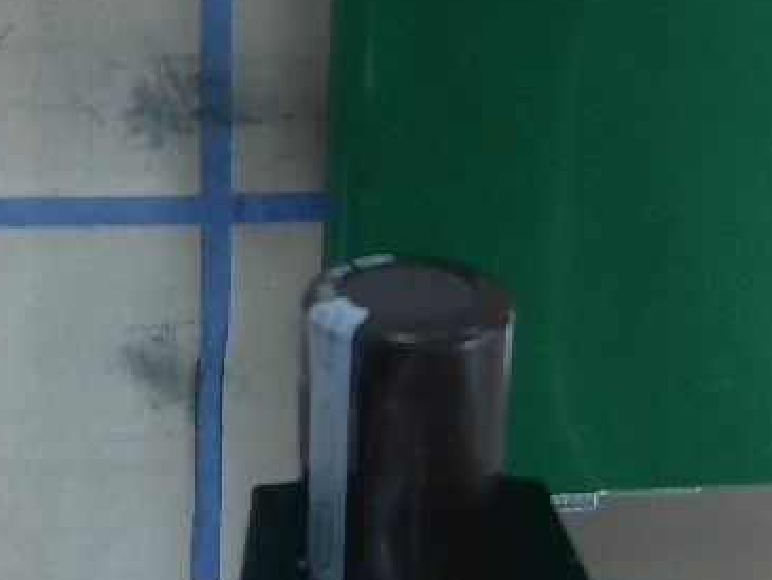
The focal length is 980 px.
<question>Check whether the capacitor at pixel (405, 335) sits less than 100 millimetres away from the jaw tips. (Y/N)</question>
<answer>Y</answer>
